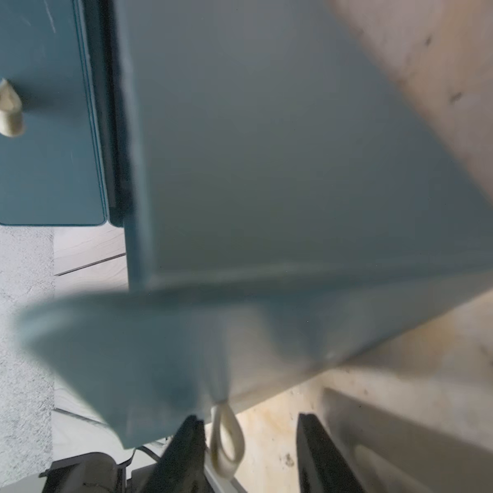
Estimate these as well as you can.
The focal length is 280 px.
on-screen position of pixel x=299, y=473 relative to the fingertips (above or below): below
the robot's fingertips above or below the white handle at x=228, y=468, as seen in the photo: above
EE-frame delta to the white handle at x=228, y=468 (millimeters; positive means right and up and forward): -12, -9, -10
